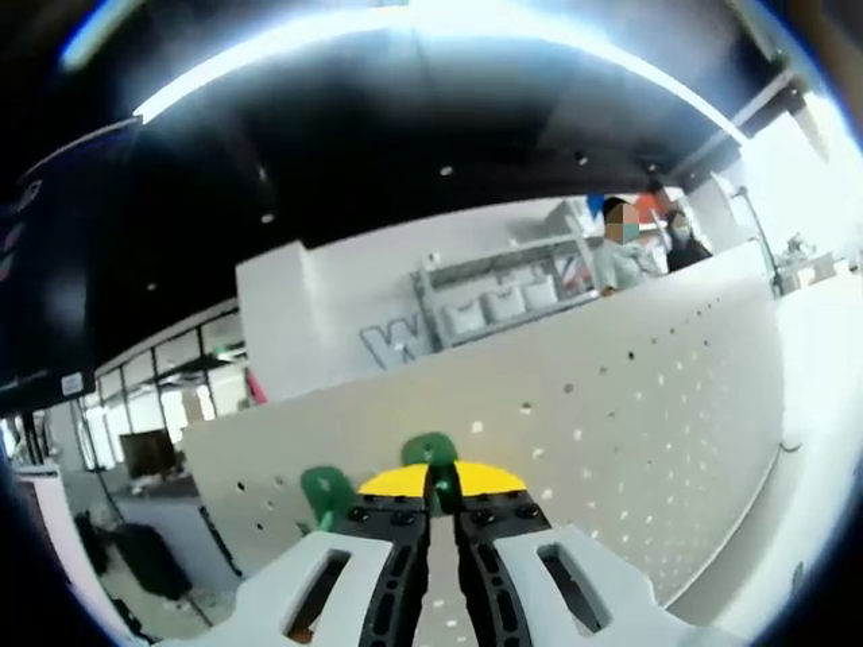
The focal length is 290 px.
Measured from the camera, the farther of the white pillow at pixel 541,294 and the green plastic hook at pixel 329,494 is the white pillow.
